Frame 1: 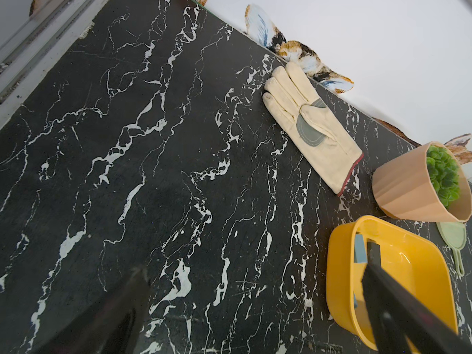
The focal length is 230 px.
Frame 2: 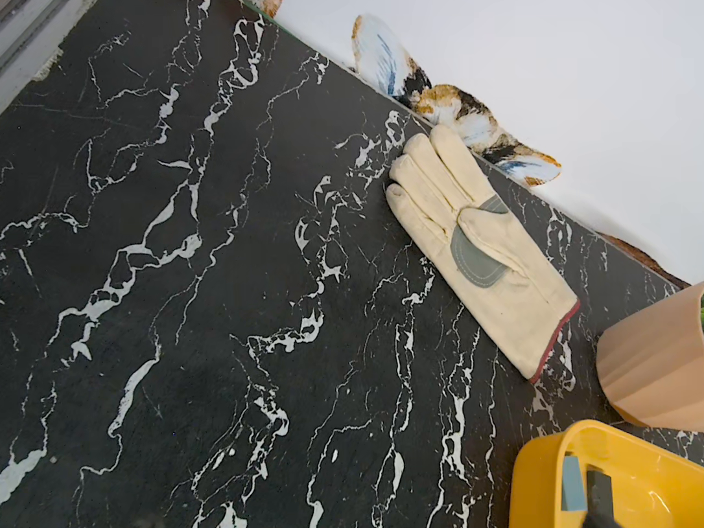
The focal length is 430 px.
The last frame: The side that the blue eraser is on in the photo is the right.
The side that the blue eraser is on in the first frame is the right.
